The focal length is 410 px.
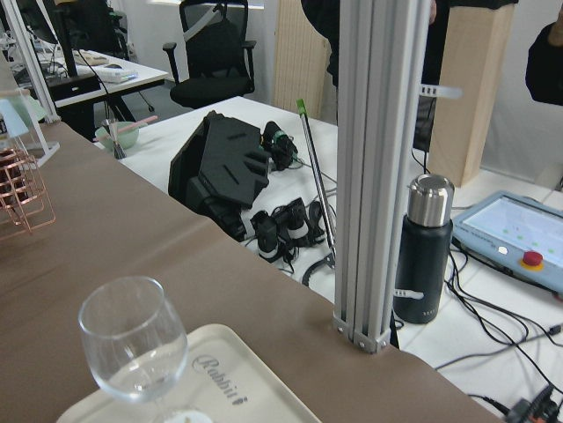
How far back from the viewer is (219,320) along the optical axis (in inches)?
22.38

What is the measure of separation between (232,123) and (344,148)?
26.07 inches

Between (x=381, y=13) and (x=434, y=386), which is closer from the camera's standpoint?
(x=381, y=13)

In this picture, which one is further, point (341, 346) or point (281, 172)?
point (281, 172)

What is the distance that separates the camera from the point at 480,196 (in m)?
0.98

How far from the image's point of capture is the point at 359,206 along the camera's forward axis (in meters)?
0.39

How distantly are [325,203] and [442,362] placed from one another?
1.422ft

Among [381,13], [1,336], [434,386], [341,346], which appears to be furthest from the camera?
[1,336]

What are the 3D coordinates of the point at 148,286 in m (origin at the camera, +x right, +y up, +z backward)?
(-0.113, -0.064, -0.342)

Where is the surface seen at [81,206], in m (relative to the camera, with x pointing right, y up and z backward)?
(-0.434, 0.008, -0.876)

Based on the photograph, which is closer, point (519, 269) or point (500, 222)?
point (519, 269)

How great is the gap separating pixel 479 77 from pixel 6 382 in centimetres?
95.9

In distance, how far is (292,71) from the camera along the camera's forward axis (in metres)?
2.70

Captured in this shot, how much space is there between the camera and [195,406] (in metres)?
0.46

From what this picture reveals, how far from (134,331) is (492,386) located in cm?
48.4

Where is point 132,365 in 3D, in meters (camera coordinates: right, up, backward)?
(-0.114, -0.117, -0.308)

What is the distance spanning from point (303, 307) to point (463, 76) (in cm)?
62.6

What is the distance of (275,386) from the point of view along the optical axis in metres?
0.47

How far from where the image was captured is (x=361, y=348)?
1.669 feet

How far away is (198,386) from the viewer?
1.569 ft

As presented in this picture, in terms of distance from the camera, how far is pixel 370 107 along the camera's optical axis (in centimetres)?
33.5

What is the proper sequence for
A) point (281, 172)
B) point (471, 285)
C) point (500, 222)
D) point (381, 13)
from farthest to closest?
point (281, 172) > point (500, 222) > point (471, 285) > point (381, 13)

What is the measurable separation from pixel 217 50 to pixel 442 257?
9.427 feet
